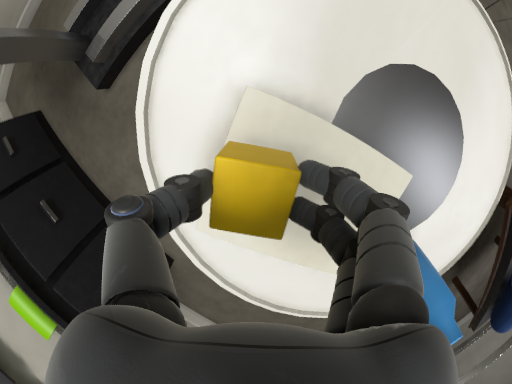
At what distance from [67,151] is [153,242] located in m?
1.740

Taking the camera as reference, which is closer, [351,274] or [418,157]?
[351,274]

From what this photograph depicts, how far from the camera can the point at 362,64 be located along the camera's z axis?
9.74 inches

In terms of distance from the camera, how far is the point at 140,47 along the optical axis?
80.1 centimetres

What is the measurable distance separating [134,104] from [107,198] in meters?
0.734

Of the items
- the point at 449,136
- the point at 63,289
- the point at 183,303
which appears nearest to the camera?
the point at 449,136

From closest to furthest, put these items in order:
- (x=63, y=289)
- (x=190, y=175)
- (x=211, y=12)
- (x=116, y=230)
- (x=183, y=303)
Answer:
(x=116, y=230) < (x=190, y=175) < (x=211, y=12) < (x=63, y=289) < (x=183, y=303)

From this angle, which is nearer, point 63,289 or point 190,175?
point 190,175

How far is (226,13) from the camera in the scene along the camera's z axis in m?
0.224

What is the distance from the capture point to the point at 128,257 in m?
0.060

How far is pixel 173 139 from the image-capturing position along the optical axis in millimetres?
318

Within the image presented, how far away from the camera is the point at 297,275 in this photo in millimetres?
445

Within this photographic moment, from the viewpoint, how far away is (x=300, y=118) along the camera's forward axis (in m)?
0.267

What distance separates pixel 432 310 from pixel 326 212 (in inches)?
12.23

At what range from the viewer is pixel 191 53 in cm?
25.4

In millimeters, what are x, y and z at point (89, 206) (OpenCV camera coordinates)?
(-1089, 95, 1030)

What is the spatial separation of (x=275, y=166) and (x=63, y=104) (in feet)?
5.654

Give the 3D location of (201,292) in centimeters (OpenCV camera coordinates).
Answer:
(-48.1, 88.7, 161.8)

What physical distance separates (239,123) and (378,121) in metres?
0.228

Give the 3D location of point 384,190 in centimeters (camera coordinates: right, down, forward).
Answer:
(22.3, -0.3, 30.8)

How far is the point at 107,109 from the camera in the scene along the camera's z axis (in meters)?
0.955

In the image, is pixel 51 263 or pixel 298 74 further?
pixel 51 263

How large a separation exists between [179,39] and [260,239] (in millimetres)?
368
